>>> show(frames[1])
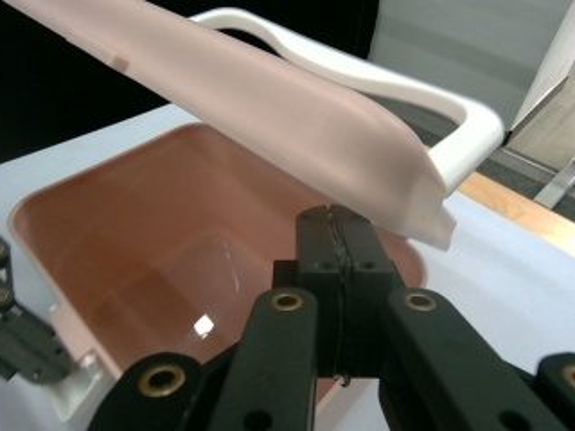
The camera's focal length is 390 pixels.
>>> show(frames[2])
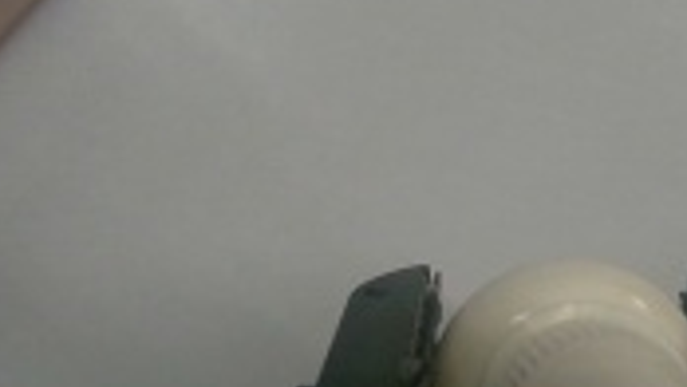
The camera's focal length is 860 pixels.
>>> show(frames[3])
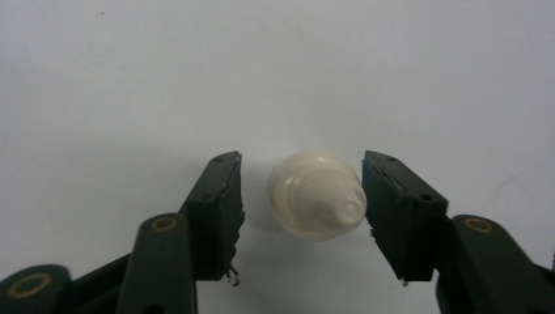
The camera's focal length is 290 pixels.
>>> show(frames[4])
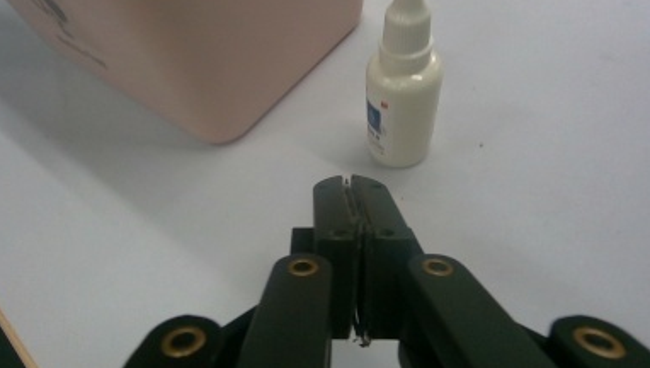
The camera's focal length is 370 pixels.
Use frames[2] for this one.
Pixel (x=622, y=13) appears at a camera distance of nineteen centimetres.
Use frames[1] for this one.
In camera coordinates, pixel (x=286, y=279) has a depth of nine centimetres.
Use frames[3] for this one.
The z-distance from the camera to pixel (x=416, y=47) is fifteen centimetres.
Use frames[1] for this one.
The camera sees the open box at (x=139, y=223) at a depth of thirty-two centimetres.
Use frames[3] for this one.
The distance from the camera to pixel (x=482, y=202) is fifteen centimetres.
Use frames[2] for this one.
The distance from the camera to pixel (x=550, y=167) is eighteen centimetres.
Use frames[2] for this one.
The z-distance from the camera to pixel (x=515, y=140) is eighteen centimetres.
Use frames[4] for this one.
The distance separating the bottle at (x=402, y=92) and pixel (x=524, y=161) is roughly eight centimetres.
